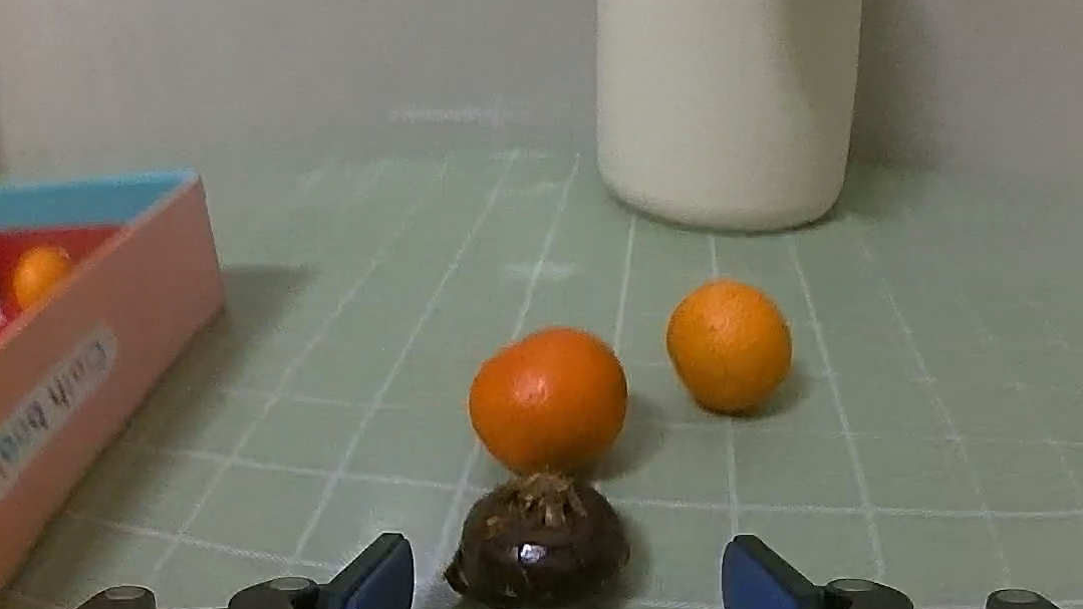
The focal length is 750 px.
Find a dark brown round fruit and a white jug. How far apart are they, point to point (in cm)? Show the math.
Dark brown round fruit: at (544, 547), depth ~ 15.1 cm
White jug: at (717, 148), depth ~ 31.0 cm
Gap in the image plane ~ 14.9 cm
Depth gap = 31.0 - 15.1 = 15.9 cm
Total distance = sqrt(gap in the image plane**2 + depth gap**2) = sqrt(14.9**2 + 15.9**2) = 21.8 cm
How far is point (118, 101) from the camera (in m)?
0.499
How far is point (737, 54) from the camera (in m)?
0.284
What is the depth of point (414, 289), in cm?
29.4
